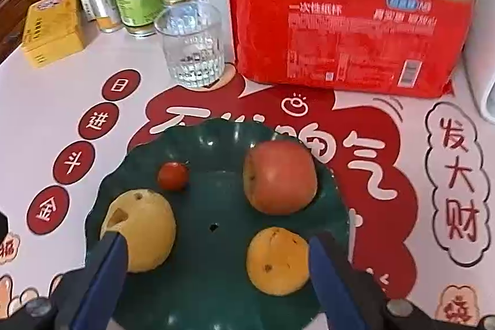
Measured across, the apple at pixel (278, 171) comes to 6.5cm.
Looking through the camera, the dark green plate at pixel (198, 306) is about 27.7cm away.
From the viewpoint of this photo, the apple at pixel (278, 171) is 29.2cm away.
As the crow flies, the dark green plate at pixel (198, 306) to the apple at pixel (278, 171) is 13.4cm.
